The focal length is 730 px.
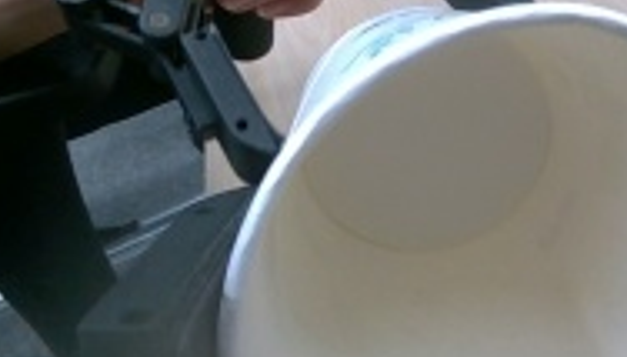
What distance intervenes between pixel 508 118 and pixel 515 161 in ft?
0.033

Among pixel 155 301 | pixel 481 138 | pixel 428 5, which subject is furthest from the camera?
pixel 428 5

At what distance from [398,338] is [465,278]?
27 millimetres

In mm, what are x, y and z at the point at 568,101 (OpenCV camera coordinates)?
(46, -14, 124)

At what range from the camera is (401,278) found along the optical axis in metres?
0.146

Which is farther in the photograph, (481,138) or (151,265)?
(481,138)

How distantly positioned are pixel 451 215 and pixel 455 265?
13 millimetres

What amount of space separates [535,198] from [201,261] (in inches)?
3.52

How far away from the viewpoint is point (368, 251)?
15.7 centimetres

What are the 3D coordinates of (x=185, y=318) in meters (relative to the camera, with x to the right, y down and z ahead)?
(-0.012, 0.013, 0.070)

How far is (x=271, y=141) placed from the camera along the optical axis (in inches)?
6.73

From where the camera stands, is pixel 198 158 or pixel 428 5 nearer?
pixel 428 5

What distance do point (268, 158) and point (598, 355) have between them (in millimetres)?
91

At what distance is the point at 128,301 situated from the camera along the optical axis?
74mm

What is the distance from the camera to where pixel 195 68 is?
182 mm

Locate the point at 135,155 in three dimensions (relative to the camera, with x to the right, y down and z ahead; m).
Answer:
(-0.402, -0.054, 1.779)

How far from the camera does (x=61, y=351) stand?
1.761 feet

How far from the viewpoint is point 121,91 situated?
163.2cm

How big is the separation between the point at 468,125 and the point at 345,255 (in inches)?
1.45

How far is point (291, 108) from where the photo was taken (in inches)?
14.61

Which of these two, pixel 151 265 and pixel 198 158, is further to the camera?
pixel 198 158

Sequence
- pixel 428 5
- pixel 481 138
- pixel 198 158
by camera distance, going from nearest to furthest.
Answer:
1. pixel 481 138
2. pixel 428 5
3. pixel 198 158

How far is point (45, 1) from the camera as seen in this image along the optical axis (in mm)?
347
